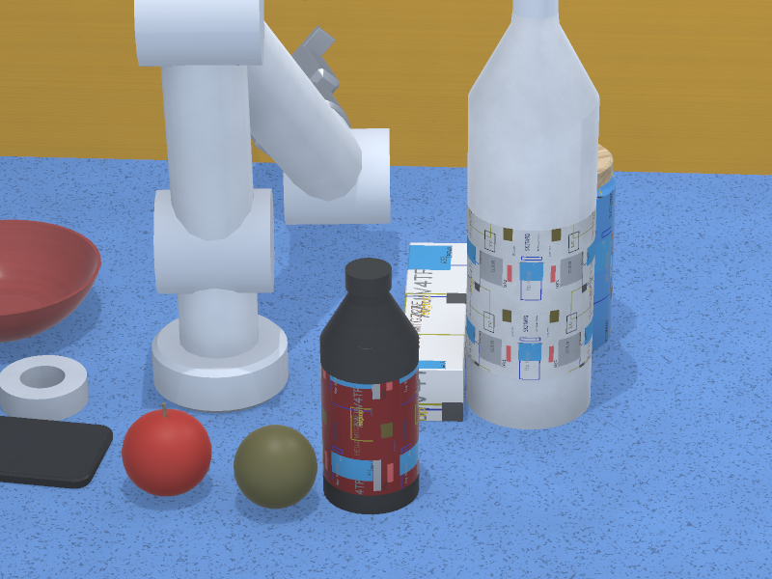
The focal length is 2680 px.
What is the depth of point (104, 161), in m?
2.253
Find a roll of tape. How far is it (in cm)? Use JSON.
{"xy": [43, 388], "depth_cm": 188.2}
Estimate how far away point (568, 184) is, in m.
1.782
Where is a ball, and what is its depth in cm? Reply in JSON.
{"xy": [275, 466], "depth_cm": 174.4}
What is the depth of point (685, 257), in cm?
209.1
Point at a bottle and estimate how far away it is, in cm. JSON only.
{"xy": [370, 396], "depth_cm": 172.8}
